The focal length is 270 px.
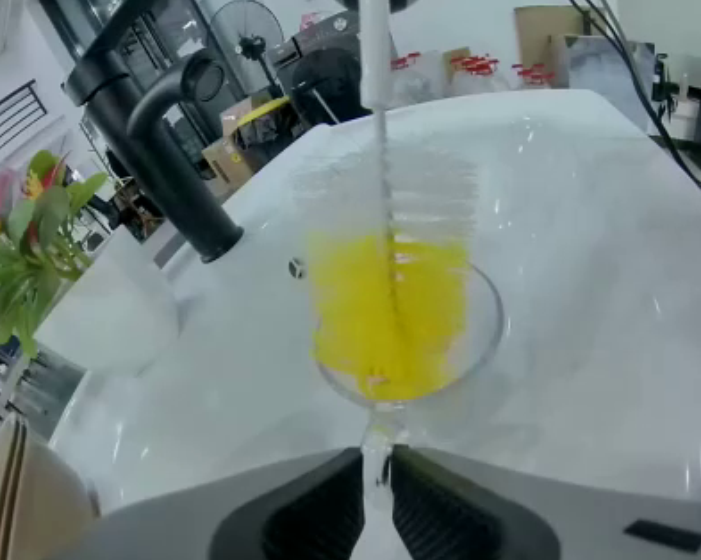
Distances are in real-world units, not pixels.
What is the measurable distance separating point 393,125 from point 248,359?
1.007 feet

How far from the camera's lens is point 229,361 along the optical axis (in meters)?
0.133

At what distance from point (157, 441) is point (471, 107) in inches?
15.99

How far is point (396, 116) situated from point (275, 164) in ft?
0.554

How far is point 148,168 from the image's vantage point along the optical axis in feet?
0.535

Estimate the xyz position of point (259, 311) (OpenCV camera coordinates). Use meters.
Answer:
(-0.053, 0.018, 0.154)

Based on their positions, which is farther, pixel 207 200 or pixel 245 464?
pixel 207 200

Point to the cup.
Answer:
(470, 330)

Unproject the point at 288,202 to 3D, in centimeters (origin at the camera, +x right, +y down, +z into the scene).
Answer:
(-5.7, -7.2, 24.6)

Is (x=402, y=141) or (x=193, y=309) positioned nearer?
(x=193, y=309)

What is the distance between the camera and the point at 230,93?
244.1 centimetres

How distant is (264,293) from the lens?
0.539 feet

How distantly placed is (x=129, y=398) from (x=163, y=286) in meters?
0.077

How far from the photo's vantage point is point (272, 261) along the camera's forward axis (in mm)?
187

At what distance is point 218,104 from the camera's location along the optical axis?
2577mm

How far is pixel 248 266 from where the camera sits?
0.630ft

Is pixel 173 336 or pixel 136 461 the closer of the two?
pixel 136 461

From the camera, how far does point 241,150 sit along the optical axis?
2.153 m
